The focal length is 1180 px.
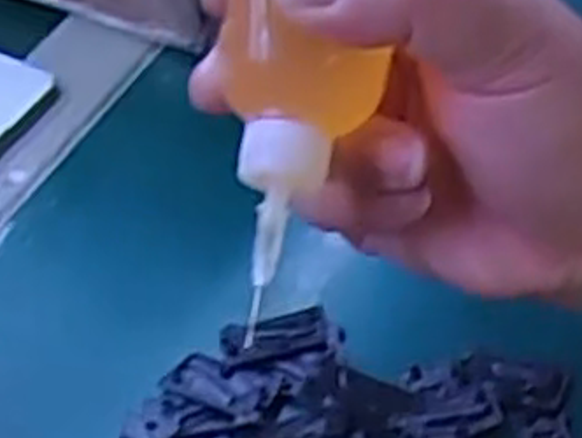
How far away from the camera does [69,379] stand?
395 mm

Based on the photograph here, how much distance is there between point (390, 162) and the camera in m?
0.278

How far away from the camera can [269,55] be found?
25.7cm

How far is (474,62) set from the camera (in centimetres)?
25.5

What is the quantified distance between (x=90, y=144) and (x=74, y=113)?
0.015 metres

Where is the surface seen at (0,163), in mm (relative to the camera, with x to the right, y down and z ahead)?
(-103, -20, 427)

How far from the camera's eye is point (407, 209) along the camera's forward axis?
0.936ft

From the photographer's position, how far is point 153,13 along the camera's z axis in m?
0.455

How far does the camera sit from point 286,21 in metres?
0.252

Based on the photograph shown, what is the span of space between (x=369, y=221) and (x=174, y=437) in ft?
0.347

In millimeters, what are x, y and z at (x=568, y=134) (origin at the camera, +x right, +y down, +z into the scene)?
(63, -19, 263)

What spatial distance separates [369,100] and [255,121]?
0.027 metres

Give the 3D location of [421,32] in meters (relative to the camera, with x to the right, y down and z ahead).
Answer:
(0.028, -0.040, 0.251)

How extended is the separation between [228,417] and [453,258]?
3.92 inches

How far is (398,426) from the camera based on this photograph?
352 millimetres

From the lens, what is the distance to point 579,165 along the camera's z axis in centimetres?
26.9

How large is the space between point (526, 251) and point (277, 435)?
0.332 ft
